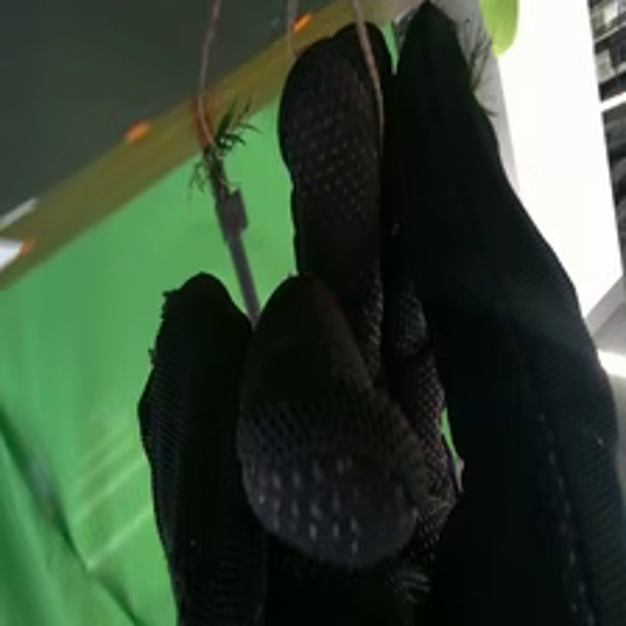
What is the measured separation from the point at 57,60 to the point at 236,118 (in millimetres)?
226

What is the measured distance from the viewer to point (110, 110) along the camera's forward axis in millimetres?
216

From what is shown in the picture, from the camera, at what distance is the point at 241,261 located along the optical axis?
43.3 centimetres

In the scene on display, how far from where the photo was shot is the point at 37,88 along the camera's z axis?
0.166 meters

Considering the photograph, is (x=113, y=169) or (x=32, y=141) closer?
(x=32, y=141)

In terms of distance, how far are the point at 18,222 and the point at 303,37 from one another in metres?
0.260

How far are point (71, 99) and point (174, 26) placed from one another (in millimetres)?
65

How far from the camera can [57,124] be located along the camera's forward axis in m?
0.196

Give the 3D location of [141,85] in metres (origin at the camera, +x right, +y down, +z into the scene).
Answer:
(-0.121, -0.088, 0.217)

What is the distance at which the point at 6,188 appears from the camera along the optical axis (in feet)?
0.700

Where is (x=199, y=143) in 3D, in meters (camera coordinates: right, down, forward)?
(-0.135, -0.109, 0.366)

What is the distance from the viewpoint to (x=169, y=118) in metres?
0.277

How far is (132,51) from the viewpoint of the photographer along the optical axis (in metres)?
0.188

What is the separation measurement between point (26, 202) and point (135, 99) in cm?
10.1

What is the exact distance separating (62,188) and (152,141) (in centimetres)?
7.3

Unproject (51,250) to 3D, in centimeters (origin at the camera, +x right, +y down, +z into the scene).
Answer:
(-28.7, -3.7, 34.0)

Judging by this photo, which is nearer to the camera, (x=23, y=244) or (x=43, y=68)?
(x=43, y=68)

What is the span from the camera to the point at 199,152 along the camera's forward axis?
0.396 m

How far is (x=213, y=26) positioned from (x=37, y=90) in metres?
0.101

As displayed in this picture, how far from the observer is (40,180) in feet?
0.755

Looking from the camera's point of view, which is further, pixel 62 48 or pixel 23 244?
pixel 23 244
